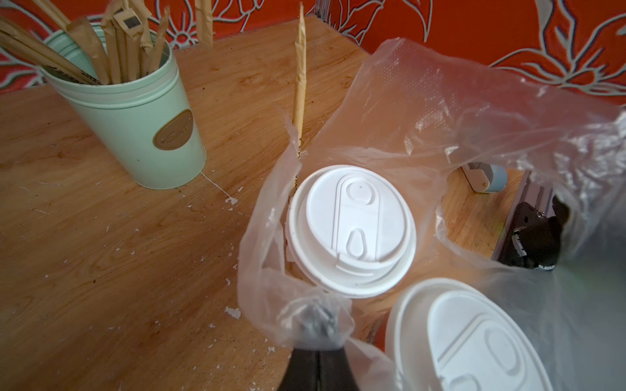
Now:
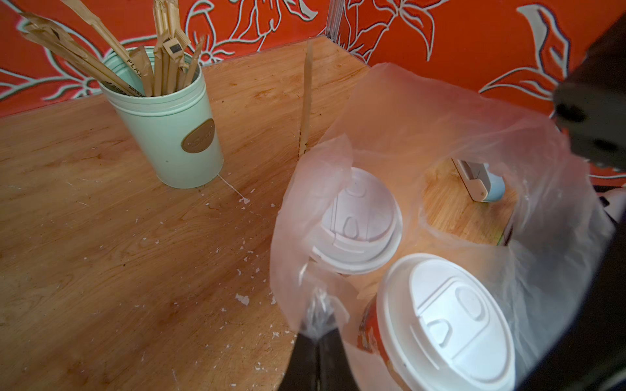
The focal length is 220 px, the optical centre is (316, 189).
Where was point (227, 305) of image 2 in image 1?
[216, 320]
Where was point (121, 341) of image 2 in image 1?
[93, 371]
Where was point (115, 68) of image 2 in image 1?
[63, 50]
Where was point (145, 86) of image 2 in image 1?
[99, 71]
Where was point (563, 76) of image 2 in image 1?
[568, 58]
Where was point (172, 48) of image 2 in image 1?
[127, 22]
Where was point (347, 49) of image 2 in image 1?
[339, 29]
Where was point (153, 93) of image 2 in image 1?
[110, 80]
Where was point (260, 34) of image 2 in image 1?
[243, 12]
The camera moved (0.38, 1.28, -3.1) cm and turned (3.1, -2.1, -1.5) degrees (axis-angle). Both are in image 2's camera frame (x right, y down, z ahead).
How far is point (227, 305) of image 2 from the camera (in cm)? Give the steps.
Match in image 1: (216, 320)
Lens distortion: small, but non-square pixels can throw off triangulation
Depth ≈ 27.6 cm
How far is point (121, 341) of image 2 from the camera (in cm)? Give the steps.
Match in image 1: (93, 371)
Lens distortion: small, but non-square pixels can throw off triangulation
Depth ≈ 24.1 cm
